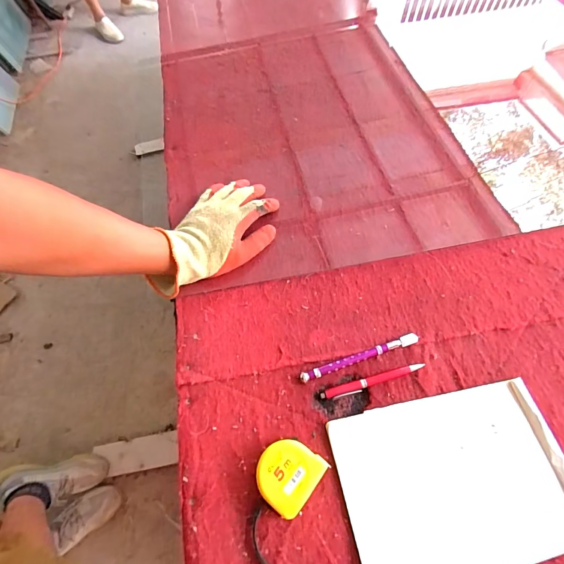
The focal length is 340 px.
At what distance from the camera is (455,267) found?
53.8cm

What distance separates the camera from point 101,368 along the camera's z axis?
1.307 metres

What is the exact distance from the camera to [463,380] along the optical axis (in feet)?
1.496

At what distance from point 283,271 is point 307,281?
0.129 feet

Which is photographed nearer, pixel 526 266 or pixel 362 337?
pixel 362 337

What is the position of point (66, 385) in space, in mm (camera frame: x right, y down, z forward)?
(-808, 389, 1287)

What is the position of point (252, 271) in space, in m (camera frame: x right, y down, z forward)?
(-0.045, -0.016, 0.524)

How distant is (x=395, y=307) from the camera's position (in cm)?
50.4

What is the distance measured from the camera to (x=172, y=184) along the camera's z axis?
23.12 inches

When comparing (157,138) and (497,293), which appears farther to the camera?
(157,138)

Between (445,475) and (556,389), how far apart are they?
198 millimetres

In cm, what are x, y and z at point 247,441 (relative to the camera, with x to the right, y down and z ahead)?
(-4.2, 19.2, 41.4)

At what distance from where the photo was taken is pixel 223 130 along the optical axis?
67.6 cm

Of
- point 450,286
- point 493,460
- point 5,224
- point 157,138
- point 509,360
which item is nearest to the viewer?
point 5,224

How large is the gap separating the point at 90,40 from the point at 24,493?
2464mm

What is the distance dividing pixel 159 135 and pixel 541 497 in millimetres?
1870

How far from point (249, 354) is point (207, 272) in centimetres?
13.0

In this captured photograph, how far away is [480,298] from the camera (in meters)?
0.513

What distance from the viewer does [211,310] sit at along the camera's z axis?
494 mm

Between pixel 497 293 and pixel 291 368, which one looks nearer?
pixel 291 368

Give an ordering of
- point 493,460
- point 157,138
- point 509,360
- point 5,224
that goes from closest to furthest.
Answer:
point 5,224, point 493,460, point 509,360, point 157,138

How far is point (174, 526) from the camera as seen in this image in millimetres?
1072

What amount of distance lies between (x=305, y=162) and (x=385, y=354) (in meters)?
0.373
